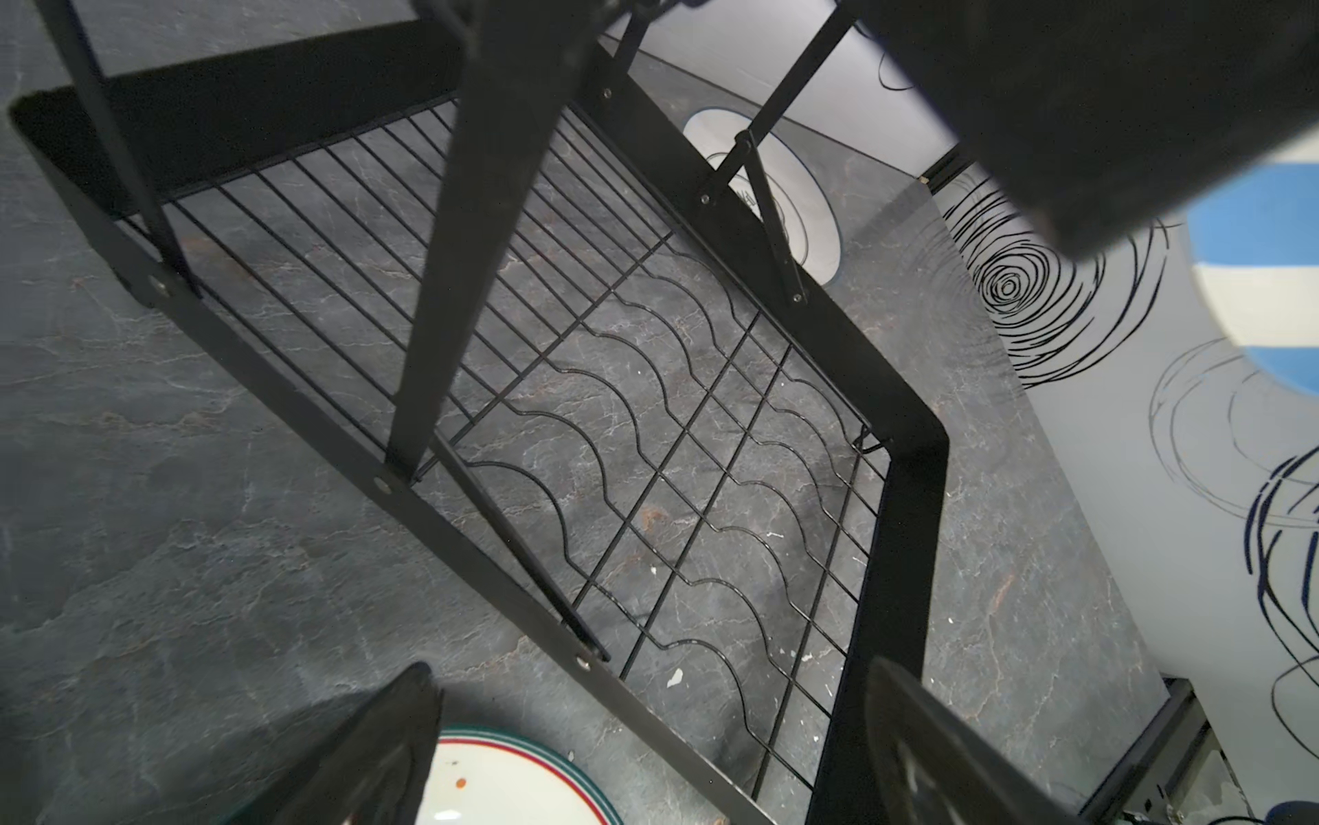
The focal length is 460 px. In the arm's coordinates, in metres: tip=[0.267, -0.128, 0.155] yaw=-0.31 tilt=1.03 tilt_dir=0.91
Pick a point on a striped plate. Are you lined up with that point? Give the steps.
Striped plate: at (501, 780)
Going straight down, the gripper lands at: (493, 670)
Error right in the image ~ 0.006 m
Error up in the image ~ -0.037 m
Image right, in the arm's axes = (cos(yaw), sin(yaw)) = (cos(-0.31), sin(-0.31)) = (0.952, -0.305)
Image up, in the arm's axes = (-sin(yaw), cos(yaw)) = (0.305, 0.952)
Move = error right * image right + error up * image up = 0.006 * (0.952, -0.305) + (-0.037) * (0.305, 0.952) = (-0.006, -0.037) m
Target = tip + move = (0.267, -0.128) + (-0.006, -0.037) = (0.261, -0.165) m
Distance to move = sqrt((-0.006)**2 + (-0.037)**2) = 0.037 m
Lined up (within 0.02 m)? 0.037 >= 0.02, so no
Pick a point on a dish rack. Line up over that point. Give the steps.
Dish rack: at (451, 247)
Going straight down, the gripper lands at: (493, 670)
Error right in the image ~ -0.054 m
Error up in the image ~ 0.058 m
Image right, in the arm's axes = (cos(yaw), sin(yaw)) = (cos(-0.31), sin(-0.31)) = (0.952, -0.305)
Image up, in the arm's axes = (-sin(yaw), cos(yaw)) = (0.305, 0.952)
Move = error right * image right + error up * image up = -0.054 * (0.952, -0.305) + 0.058 * (0.305, 0.952) = (-0.034, 0.072) m
Target = tip + move = (0.267, -0.128) + (-0.034, 0.072) = (0.233, -0.056) m
Distance to move = sqrt((-0.034)**2 + 0.072**2) = 0.080 m
Lined up to begin with (within 0.02 m)? 0.080 >= 0.02, so no
